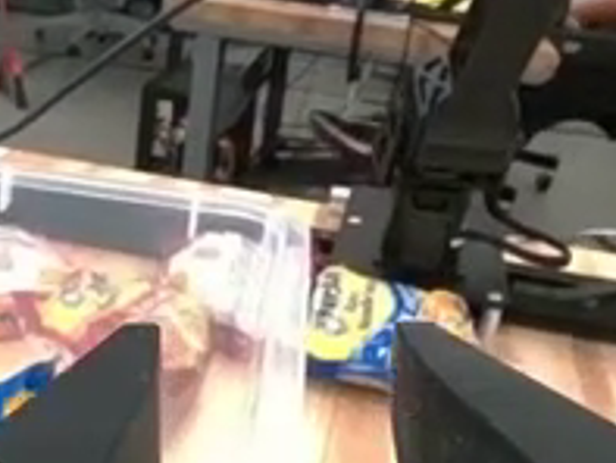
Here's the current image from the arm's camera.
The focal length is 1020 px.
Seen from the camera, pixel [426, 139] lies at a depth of 67.9 centimetres.
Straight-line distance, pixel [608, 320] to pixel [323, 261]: 21.1 centimetres.
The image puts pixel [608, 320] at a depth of 77.3 centimetres.
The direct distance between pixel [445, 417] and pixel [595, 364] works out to 67.1 centimetres.
